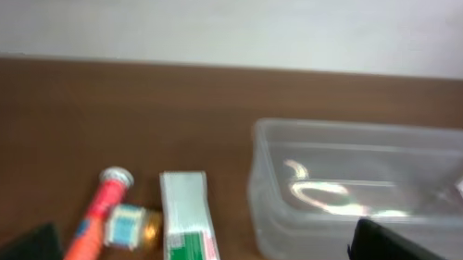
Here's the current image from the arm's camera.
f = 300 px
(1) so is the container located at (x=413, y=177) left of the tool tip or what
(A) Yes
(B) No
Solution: B
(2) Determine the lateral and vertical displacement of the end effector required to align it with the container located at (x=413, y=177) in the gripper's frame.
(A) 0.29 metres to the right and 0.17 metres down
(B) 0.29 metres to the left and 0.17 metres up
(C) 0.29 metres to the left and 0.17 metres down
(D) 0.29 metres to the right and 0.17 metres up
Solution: A
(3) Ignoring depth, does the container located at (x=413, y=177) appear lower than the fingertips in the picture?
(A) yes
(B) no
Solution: B
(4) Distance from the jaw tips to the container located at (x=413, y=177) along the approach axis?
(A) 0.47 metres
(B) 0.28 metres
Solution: B
